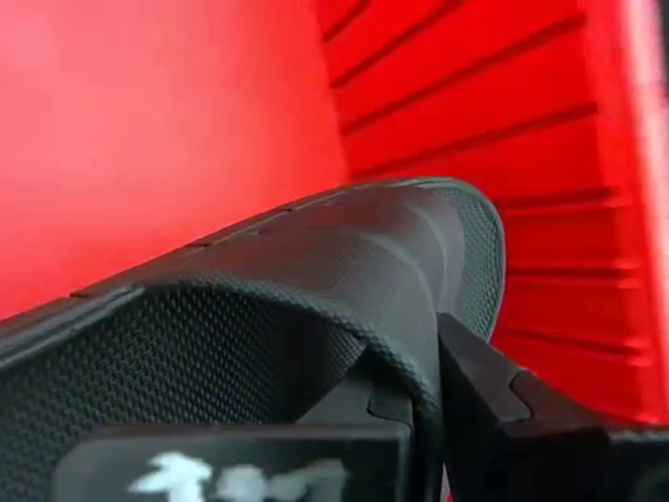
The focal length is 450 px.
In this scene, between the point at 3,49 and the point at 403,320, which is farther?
the point at 3,49

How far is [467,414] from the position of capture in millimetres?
68

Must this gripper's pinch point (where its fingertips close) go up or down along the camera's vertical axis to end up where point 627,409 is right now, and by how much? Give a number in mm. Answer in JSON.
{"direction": "down", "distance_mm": 42}

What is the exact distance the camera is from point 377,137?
267 mm

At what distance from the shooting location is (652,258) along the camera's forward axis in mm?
147

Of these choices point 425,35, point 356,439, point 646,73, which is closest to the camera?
point 356,439

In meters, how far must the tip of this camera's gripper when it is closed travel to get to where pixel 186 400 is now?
0.065

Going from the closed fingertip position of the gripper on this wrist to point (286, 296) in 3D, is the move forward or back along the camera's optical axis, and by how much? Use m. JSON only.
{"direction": "back", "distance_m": 0.035}

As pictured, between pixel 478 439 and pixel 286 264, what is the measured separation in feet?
0.142

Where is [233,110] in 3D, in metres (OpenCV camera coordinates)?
(-0.058, -0.082, 0.271)

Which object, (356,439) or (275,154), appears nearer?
(356,439)

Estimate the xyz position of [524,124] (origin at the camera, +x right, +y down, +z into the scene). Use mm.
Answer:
(77, -51, 177)

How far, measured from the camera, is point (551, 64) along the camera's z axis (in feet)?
0.531

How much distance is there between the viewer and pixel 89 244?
23.6 centimetres

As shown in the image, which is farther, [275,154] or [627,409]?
[275,154]

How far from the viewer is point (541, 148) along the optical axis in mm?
172

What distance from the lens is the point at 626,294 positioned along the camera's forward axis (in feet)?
0.512

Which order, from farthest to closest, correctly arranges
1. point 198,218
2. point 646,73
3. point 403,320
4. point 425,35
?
point 198,218, point 425,35, point 646,73, point 403,320

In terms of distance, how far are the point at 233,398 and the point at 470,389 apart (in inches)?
3.19

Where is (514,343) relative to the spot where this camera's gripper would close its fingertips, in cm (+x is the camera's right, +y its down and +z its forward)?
(6.4, 2.4, 9.7)

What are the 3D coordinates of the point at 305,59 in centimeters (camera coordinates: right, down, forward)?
(-1.8, -12.3, 29.4)

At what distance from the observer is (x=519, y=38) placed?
0.172 meters

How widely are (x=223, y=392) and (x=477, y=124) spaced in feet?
0.499

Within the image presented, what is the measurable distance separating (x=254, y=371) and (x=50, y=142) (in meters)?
0.171

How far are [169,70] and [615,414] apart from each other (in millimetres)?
271

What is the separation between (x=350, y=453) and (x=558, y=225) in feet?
0.541

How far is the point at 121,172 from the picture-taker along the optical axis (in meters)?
0.243
